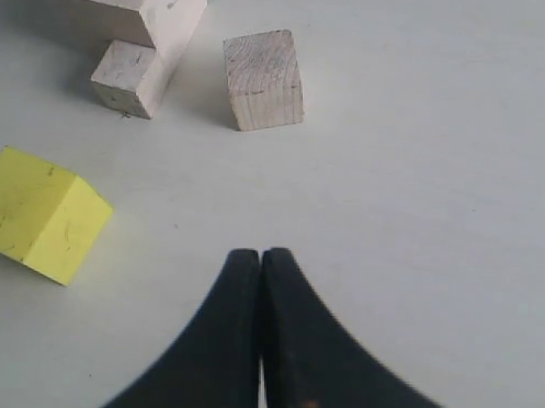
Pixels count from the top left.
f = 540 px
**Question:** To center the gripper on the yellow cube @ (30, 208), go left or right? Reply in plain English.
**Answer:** It's left for the yellow cube @ (30, 208).

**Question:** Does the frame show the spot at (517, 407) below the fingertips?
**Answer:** Yep.

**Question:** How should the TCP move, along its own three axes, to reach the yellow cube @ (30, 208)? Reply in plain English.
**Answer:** It's 135 mm left, 81 mm down and 195 mm forward in the gripper's frame.

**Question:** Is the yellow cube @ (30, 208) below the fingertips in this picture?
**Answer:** Nope.

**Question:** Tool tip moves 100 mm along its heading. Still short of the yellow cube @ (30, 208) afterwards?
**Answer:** yep

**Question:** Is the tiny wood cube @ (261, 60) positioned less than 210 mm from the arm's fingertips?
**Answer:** nope

